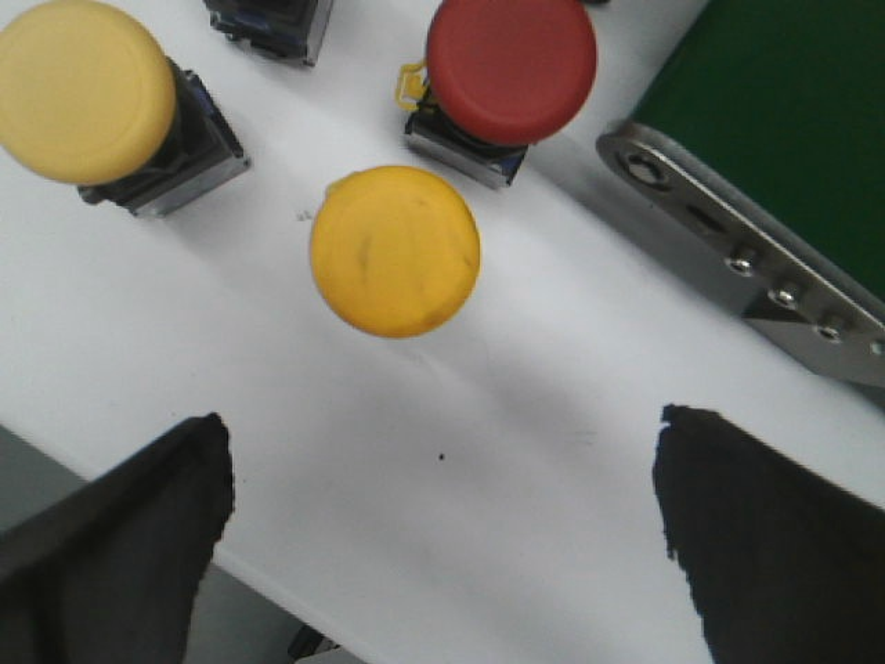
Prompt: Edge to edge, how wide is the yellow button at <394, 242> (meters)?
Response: Something like 0.037 m.

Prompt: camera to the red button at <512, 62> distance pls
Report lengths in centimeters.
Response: Depth: 15.1 cm.

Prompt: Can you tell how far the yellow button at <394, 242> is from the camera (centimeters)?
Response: It's about 15.0 cm away.

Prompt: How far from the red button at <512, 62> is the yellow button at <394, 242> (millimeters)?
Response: My estimate is 48 mm.

